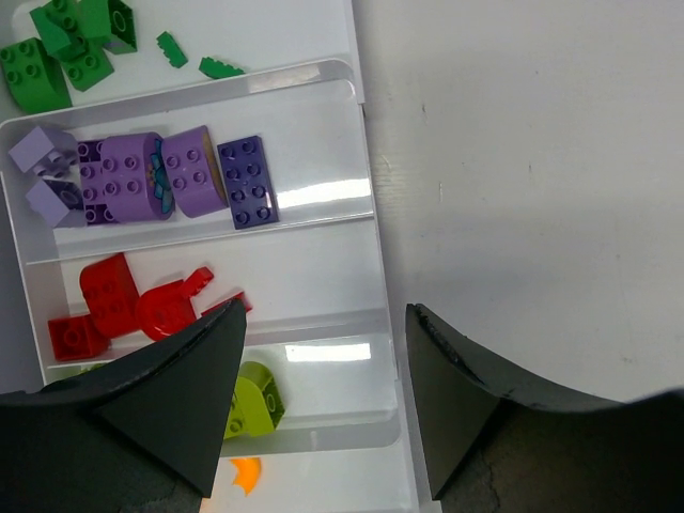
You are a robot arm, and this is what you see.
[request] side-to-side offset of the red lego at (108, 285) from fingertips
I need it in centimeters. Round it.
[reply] Left by 17 cm
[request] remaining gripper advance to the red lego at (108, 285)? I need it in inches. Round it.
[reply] 4 in
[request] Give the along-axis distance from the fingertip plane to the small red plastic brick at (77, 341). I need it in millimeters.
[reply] 71 mm
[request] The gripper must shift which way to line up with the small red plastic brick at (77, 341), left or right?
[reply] Left
